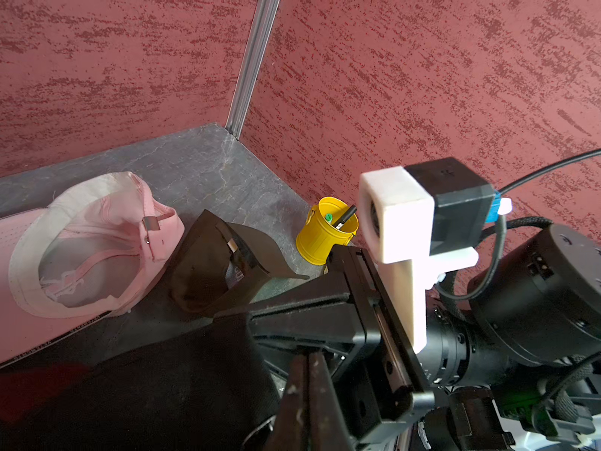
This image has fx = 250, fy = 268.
**How far away from the viewer does the spot at pixel (506,127) sit (centimeters)?**
About 45.7 centimeters.

**Depth reading at the spot at pixel (504,424) (centimeters)?**
About 32.0 centimeters.

**Let me know the depth of the spot at pixel (325,200). Report lengths in centimeters.**
About 53.4 centimeters.

